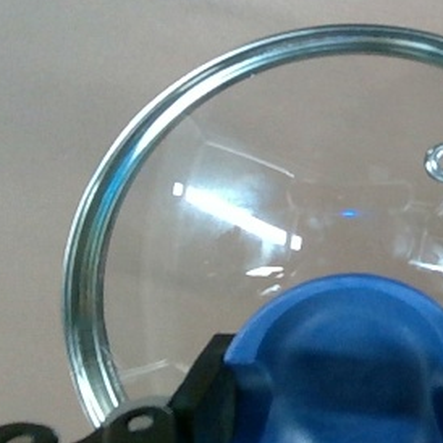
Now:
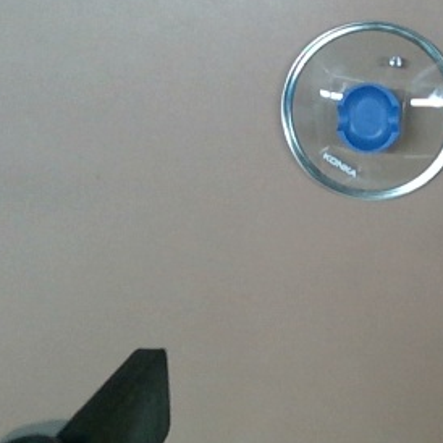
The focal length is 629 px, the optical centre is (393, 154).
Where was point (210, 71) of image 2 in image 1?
[40, 112]
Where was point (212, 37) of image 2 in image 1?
[45, 60]
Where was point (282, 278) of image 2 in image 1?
hidden
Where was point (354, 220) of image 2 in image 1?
hidden
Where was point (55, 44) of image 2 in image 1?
out of view
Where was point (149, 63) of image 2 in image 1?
out of view
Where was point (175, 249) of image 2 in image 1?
out of view
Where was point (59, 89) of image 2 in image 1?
out of view
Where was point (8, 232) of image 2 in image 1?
out of view
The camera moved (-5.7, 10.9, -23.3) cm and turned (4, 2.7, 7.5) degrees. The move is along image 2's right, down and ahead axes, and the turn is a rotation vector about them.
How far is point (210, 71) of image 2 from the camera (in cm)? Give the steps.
Same point in image 1: (40, 112)
Lens distortion: small
With the camera's turn undone = (40, 112) rotated by (-4, -2.7, -7.5) degrees = (0, 205)
Disparity in x = 0 − 210 = -210 px
Pixels from centre = 0 − 393 = -393 px
Depth = (focal length × move right − pixels from centre × move ahead) ÷ disparity = (629 × (-5.7) − (-393) × (-23.3)) ÷ (-210) = (-3585.3 − 9156.9) ÷ (-210) = -12742.2 ÷ (-210) = 60.7 cm
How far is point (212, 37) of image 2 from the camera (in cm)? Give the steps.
Same point in image 1: (45, 60)
Lens distortion: small
With the camera's turn undone = (45, 60) rotated by (-4, -2.7, -7.5) degrees = (1, 151)
Disparity in x = 1 − 212 = -211 px
Pixels from centre = 1 − 393 = -392 px
Depth = (focal length × move right − pixels from centre × move ahead) ÷ disparity = (629 × (-5.7) − (-392) × (-23.3)) ÷ (-211) = (-3585.3 − 9133.6) ÷ (-211) = -12718.9 ÷ (-211) = 60.3 cm
